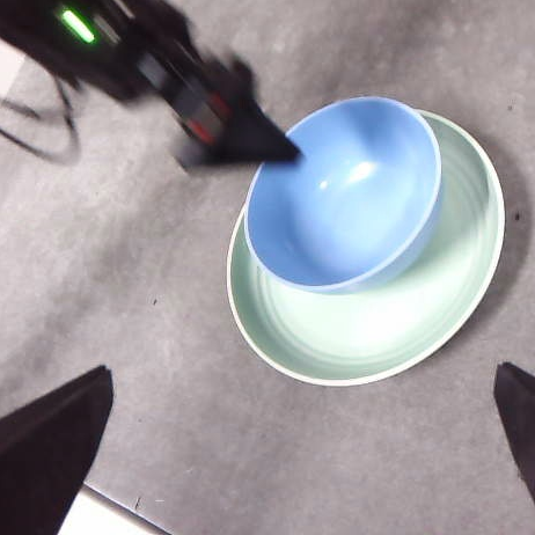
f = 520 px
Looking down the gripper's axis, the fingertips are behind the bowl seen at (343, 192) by 10.9 inches.
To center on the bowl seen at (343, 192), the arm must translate right.
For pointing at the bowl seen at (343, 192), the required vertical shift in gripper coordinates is down.
